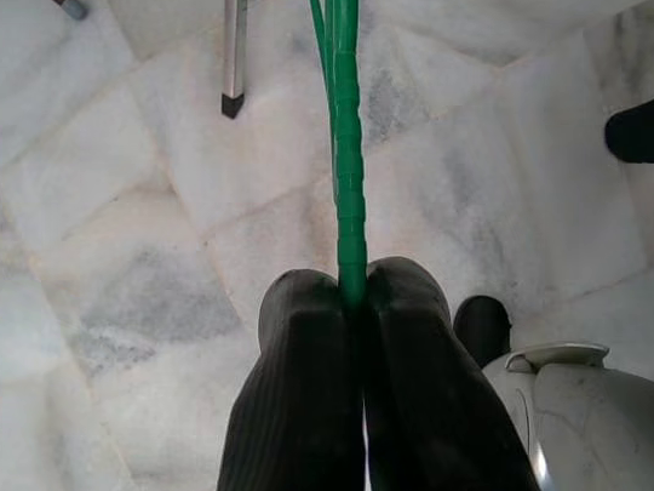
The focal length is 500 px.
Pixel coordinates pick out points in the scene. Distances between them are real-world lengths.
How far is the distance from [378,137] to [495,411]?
0.607 m

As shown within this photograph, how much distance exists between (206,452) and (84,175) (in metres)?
0.434

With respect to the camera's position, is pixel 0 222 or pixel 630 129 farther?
pixel 0 222

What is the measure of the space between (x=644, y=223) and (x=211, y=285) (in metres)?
0.558

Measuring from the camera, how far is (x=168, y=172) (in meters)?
0.685

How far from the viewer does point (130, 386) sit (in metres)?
0.681

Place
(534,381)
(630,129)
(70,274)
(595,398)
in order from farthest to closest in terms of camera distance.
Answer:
(70,274) → (630,129) → (534,381) → (595,398)

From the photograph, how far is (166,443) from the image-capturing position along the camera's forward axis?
67.0 cm

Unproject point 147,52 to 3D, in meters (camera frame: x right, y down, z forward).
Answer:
(-0.257, -0.275, 0.696)

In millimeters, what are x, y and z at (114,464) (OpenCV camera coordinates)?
(-305, 314, 680)

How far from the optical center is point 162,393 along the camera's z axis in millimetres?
674

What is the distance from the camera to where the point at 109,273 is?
0.692m

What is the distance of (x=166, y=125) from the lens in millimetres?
687

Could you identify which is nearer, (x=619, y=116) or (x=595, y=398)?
(x=595, y=398)

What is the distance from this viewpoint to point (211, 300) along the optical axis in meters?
0.669

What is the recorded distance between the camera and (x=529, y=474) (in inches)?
2.38

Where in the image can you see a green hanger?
[343, 115]

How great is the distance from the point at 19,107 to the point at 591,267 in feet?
2.727
